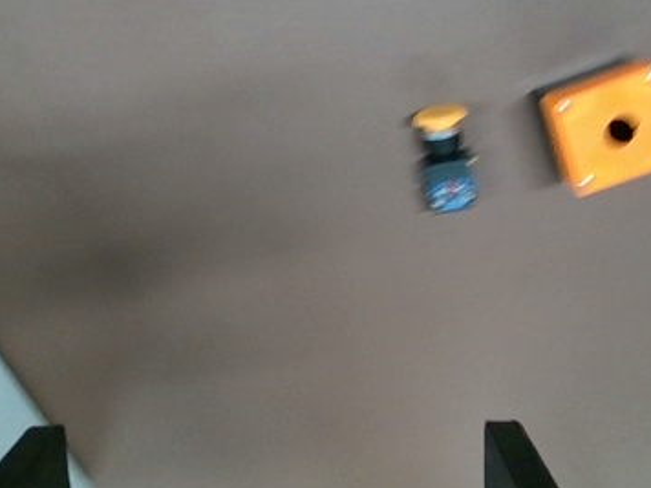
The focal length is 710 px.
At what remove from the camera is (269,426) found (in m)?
0.635

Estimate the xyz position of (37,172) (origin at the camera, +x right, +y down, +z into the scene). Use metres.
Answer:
(-0.227, -0.057, 0.553)

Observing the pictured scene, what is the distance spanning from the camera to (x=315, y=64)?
523 millimetres

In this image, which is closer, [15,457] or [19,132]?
[15,457]

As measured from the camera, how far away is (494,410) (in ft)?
2.066

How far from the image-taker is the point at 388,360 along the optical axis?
24.12 inches

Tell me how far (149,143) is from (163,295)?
0.129 metres

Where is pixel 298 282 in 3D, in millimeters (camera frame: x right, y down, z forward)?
(-22, 30, 587)

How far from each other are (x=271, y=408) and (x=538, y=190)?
29.2 centimetres

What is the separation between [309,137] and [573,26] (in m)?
0.214

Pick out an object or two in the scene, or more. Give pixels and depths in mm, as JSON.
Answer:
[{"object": "yellow button", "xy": [589, 143], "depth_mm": 485}]

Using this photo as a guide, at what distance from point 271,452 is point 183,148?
0.927 ft

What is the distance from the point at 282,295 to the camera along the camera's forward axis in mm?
591

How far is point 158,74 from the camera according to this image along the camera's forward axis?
52.5 centimetres

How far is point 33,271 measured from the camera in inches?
22.94

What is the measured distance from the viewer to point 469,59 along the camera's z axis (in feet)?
1.712

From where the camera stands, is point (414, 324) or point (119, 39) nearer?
point (119, 39)

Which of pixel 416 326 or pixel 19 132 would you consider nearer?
pixel 19 132
